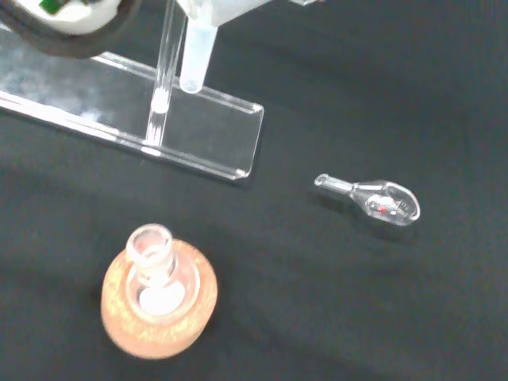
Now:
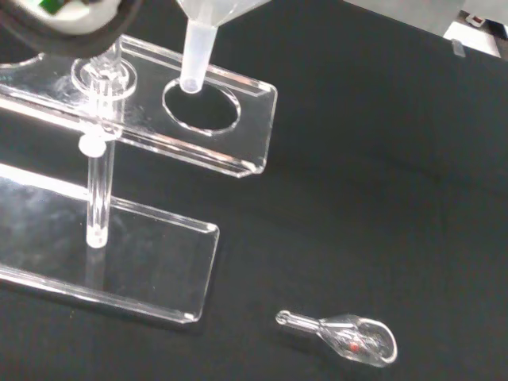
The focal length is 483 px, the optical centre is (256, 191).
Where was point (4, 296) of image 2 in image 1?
[85, 142]
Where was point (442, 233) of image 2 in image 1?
[462, 133]
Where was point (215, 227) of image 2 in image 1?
[260, 108]
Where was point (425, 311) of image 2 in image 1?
[444, 191]
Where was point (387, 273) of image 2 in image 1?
[412, 159]
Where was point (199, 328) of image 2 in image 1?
[248, 183]
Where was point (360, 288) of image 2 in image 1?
[387, 168]
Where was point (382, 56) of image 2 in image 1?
out of view
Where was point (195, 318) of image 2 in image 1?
[246, 174]
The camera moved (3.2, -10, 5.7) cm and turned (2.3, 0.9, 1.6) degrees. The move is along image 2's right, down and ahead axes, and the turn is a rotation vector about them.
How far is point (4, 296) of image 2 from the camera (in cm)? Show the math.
Match in image 1: (85, 142)
Lens distortion: small
Without the rotation = (85, 142) rotated by (-2.3, -0.9, -1.6) degrees = (76, 166)
Parallax in y = 166 − 296 = -130 px
Pixels from centre = 166 − 191 = -25 px
Depth = (focal length × move down − pixels from centre × move ahead) ÷ parallax = (483 × (-10) − (-25) × 5.7) ÷ (-130) = (-4830 − (-142.5)) ÷ (-130) = -4687.5 ÷ (-130) = 36.1 cm
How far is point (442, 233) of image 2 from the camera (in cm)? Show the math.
Match in image 1: (462, 133)
Lens distortion: small
Without the rotation = (462, 133) rotated by (-2.3, -0.9, -1.6) degrees = (451, 147)
Parallax in y = 147 − 233 = -86 px
Pixels from centre = 147 − 191 = -44 px
Depth = (focal length × move down − pixels from centre × move ahead) ÷ parallax = (483 × (-10) − (-44) × 5.7) ÷ (-86) = (-4830 − (-250.8)) ÷ (-86) = -4579.2 ÷ (-86) = 53.2 cm
